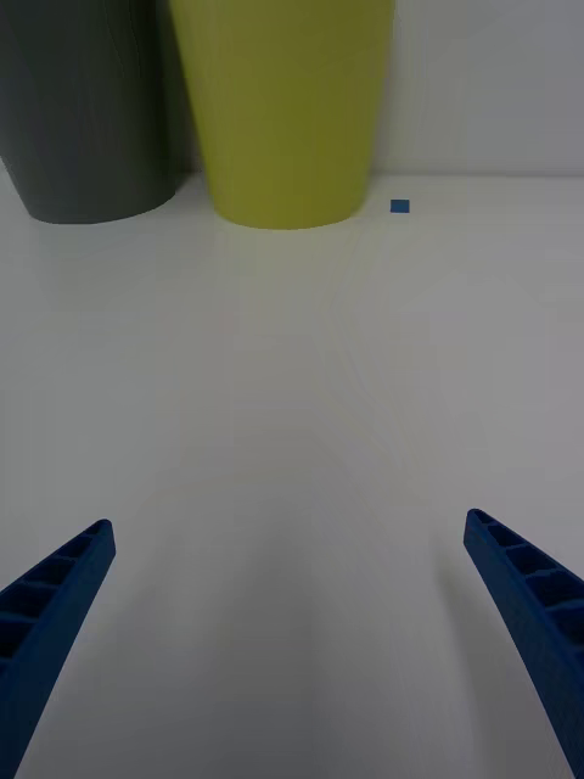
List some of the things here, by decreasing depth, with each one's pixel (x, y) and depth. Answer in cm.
- small blue square: [397, 206], 48.4 cm
- dark gray cup: [84, 130], 41.3 cm
- yellow cup: [285, 95], 36.4 cm

